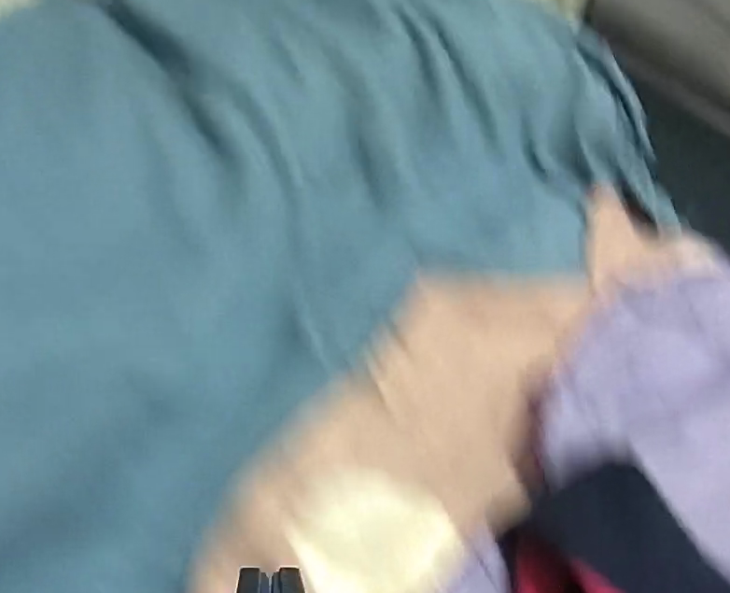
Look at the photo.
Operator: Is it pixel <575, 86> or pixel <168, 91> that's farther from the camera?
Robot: Pixel <575, 86>
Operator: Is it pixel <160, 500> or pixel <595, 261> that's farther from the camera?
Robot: Pixel <595, 261>
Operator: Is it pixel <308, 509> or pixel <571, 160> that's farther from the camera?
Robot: Pixel <571, 160>
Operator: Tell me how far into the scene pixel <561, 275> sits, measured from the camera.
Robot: About 14.9 inches
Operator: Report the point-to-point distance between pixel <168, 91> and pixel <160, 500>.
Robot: About 8.7 inches
